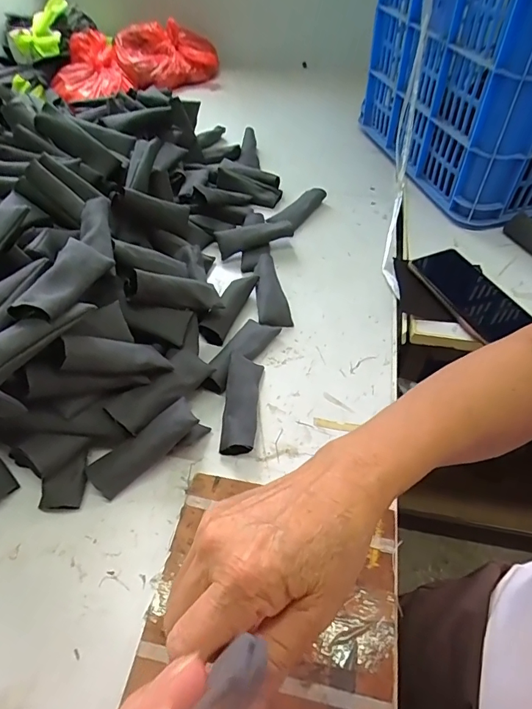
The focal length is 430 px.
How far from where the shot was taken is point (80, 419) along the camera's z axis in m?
0.389

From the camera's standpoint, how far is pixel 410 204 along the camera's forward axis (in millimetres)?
658

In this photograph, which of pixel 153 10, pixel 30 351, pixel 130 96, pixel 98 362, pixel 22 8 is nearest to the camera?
pixel 30 351

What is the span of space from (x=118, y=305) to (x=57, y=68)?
76.4 cm

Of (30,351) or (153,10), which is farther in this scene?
(153,10)

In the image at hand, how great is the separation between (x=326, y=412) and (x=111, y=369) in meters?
0.213

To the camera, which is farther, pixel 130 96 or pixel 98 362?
pixel 130 96

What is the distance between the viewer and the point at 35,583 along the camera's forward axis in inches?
13.68

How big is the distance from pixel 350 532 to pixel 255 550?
46 millimetres

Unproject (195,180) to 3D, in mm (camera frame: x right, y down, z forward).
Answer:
(-106, -262, 652)

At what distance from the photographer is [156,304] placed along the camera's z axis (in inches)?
17.66

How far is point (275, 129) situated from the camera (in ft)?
3.381

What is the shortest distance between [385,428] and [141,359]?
240 mm

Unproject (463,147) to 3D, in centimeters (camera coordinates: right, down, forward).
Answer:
(26.1, -27.4, 57.1)

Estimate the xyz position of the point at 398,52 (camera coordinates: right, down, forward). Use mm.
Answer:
(204, -465, 666)

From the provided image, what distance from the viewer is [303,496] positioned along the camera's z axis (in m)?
0.203

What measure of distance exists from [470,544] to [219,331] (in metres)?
0.941

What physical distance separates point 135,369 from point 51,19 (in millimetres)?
913

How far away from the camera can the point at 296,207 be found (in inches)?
25.67

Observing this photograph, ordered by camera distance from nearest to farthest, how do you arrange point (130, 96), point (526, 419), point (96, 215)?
point (526, 419) → point (96, 215) → point (130, 96)

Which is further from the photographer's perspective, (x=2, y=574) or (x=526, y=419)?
(x=2, y=574)

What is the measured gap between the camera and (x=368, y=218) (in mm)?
653

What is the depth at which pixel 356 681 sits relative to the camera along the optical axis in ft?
0.959
